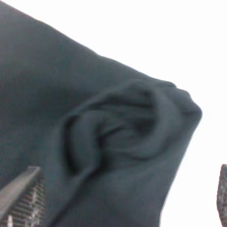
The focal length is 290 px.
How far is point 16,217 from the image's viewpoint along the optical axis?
99 mm

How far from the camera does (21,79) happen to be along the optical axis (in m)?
0.27

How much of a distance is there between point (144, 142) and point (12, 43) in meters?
0.16

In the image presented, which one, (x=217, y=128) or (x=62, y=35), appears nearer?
(x=62, y=35)

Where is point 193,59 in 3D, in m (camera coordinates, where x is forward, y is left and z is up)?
(0.338, -0.094, 0.063)

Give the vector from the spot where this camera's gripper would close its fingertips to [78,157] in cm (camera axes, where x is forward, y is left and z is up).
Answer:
(16.2, 4.0, -1.3)

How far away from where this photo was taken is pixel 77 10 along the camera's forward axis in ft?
0.94

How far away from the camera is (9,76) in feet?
0.87

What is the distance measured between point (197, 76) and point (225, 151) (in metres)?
0.10

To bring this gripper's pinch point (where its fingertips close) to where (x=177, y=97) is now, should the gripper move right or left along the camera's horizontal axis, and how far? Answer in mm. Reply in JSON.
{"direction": "right", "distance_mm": 67}

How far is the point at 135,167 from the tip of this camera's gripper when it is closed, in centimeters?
18.0

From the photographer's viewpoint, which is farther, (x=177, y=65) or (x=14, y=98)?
(x=177, y=65)

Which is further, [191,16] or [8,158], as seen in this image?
[191,16]

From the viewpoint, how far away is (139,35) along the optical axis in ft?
1.02

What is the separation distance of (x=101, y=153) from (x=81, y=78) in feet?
0.26

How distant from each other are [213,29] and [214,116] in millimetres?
106

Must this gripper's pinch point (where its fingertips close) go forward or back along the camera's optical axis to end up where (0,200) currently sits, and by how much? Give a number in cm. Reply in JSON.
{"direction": "back", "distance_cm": 2.6}

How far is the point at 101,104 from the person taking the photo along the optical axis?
295 millimetres

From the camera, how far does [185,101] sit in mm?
325

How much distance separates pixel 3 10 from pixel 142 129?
0.17 m

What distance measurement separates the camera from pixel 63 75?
283mm

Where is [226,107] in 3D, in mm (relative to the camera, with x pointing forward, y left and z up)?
(361, -142, 7)

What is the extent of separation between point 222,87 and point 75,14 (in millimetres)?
198

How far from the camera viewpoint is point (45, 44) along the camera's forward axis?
27.8cm

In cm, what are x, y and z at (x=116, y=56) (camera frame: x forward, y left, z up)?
(30.3, -0.3, 6.0)
